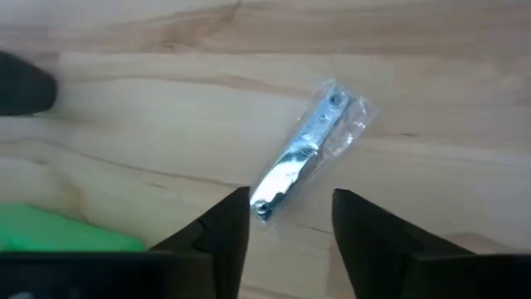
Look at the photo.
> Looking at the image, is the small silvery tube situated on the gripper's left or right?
right
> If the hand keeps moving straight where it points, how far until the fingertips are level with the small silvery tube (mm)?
42
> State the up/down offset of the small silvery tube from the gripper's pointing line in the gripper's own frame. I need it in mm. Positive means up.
3
